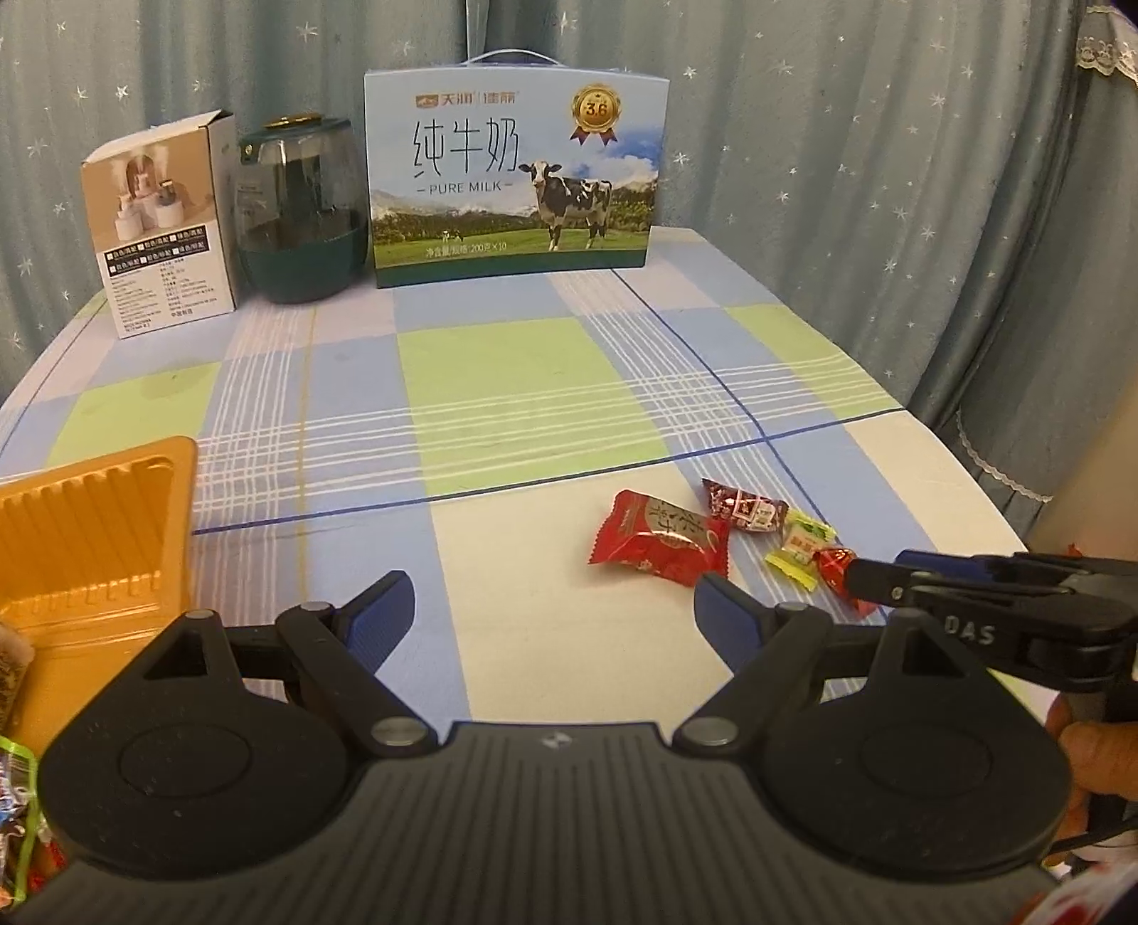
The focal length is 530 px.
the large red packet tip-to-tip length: 6.5 cm.
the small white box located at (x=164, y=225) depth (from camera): 34.3 cm.
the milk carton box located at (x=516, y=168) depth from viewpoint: 42.7 cm.
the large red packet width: 3.6 cm.
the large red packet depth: 24.4 cm.
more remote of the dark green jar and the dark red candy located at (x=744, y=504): The dark green jar.
